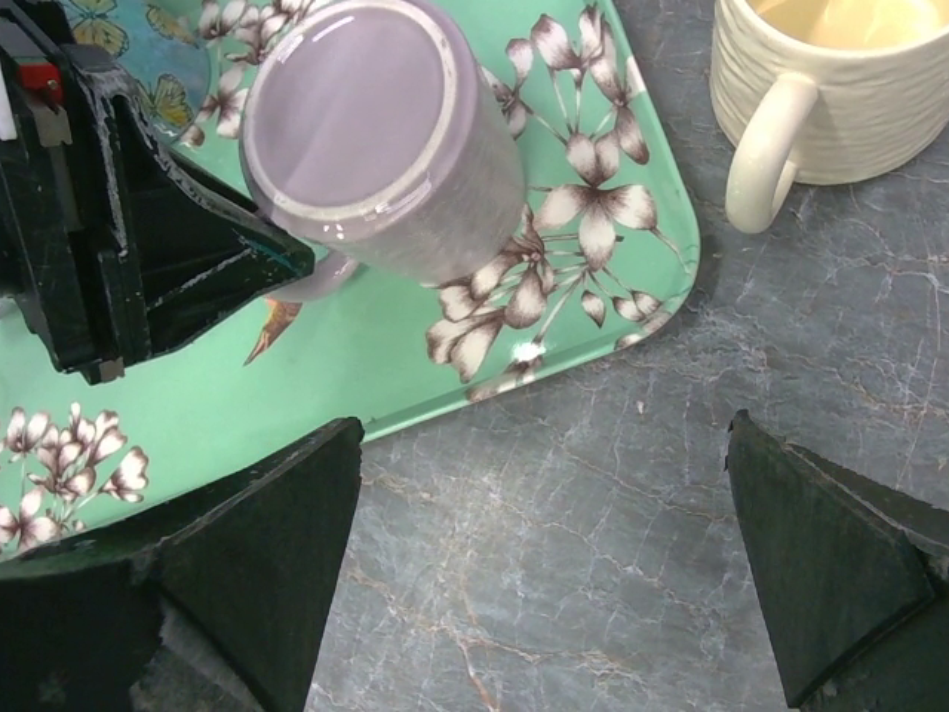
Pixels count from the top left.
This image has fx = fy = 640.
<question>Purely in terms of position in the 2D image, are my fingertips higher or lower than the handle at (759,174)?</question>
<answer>Lower.</answer>
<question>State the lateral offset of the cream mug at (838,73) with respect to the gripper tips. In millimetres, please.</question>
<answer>Right: 94 millimetres.</answer>
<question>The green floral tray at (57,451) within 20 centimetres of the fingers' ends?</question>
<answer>Nope.</answer>
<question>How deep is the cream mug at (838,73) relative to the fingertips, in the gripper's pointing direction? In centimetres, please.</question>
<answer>Approx. 11.8 centimetres.</answer>
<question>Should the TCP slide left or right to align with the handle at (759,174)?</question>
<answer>Right.</answer>
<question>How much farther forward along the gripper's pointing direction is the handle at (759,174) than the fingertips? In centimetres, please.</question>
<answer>Approx. 10.2 centimetres.</answer>
